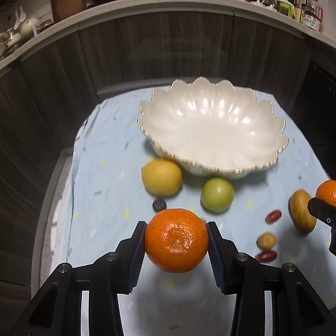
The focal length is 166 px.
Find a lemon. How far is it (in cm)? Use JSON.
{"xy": [161, 177], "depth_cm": 22.5}
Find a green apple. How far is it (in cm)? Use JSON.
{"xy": [217, 195], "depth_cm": 21.7}
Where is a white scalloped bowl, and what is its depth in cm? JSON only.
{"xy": [272, 124], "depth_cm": 28.3}
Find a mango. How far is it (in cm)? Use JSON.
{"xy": [301, 215], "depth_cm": 20.6}
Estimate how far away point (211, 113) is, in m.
0.363
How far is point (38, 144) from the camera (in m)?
0.642
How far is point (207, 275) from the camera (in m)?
0.194
